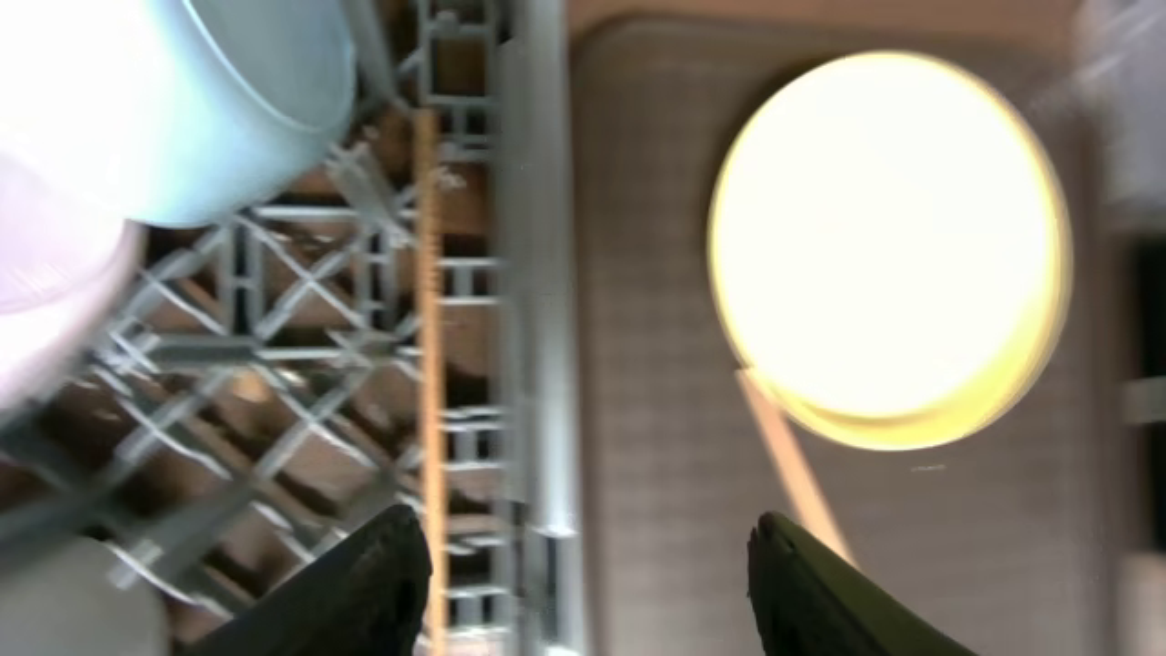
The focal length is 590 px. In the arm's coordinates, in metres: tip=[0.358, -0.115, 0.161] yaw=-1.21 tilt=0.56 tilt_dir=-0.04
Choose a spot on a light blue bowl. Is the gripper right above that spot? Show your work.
Light blue bowl: pixel (255, 73)
Where the gripper would land: (505, 442)
Offset right in the image: about -0.069 m
Offset up in the image: about 0.099 m
Image right, in the arm's axes = (cos(yaw), sin(yaw)) = (cos(-1.21), sin(-1.21)) = (0.353, -0.936)
Image up, in the arm's axes = (-sin(yaw), cos(yaw)) = (0.936, 0.353)
Move = offset right * image right + offset up * image up = -0.069 * (0.353, -0.936) + 0.099 * (0.936, 0.353) = (0.068, 0.100) m
Target = tip + move = (0.358, -0.115) + (0.068, 0.100) = (0.426, -0.015) m
Length of the move = sqrt(0.068^2 + 0.100^2) = 0.121 m
Lined up (within 0.02 m)? 0.121 >= 0.02, so no
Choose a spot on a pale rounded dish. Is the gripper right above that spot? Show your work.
Pale rounded dish: pixel (44, 237)
Where the gripper would land: (505, 442)
Offset right in the image: about -0.125 m
Offset up in the image: about 0.059 m
Image right, in the arm's axes = (cos(yaw), sin(yaw)) = (cos(-1.21), sin(-1.21)) = (0.353, -0.936)
Image up, in the arm's axes = (-sin(yaw), cos(yaw)) = (0.936, 0.353)
Move = offset right * image right + offset up * image up = -0.125 * (0.353, -0.936) + 0.059 * (0.936, 0.353) = (0.011, 0.138) m
Target = tip + move = (0.358, -0.115) + (0.011, 0.138) = (0.369, 0.023) m
Length of the move = sqrt(0.011^2 + 0.138^2) = 0.138 m
Lined up (within 0.02 m)? 0.138 >= 0.02, so no
